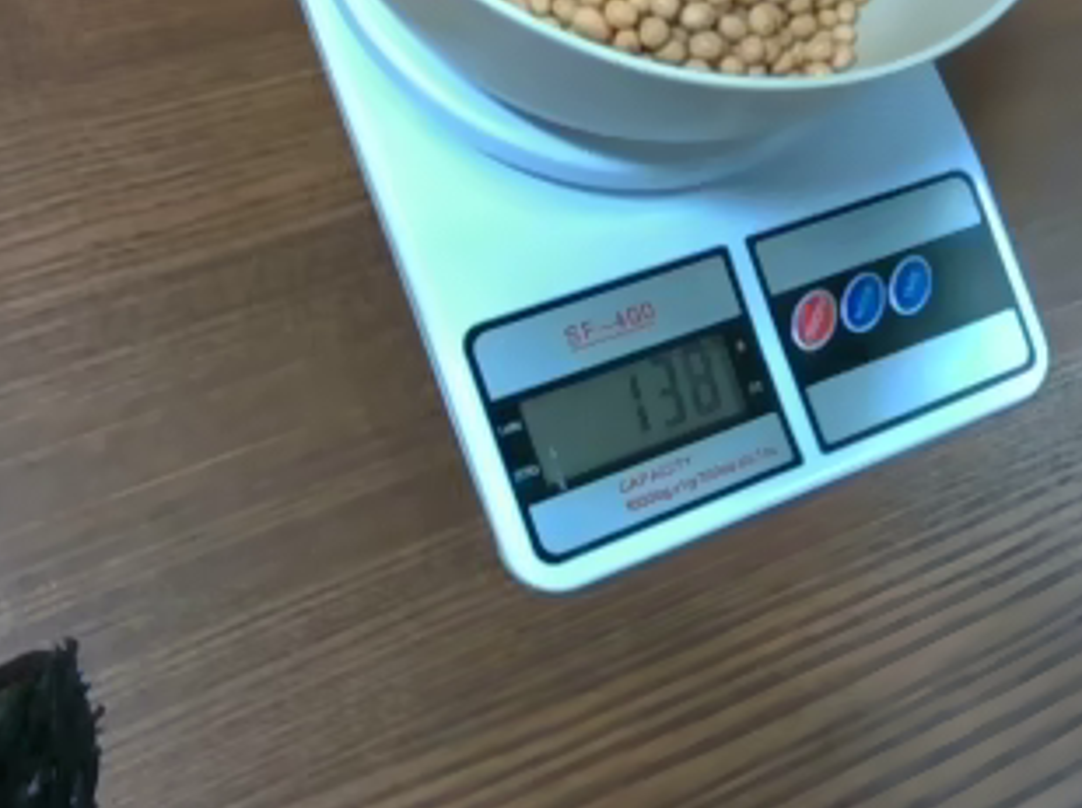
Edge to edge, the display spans 2.0 cm.
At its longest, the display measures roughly 5.0 cm.
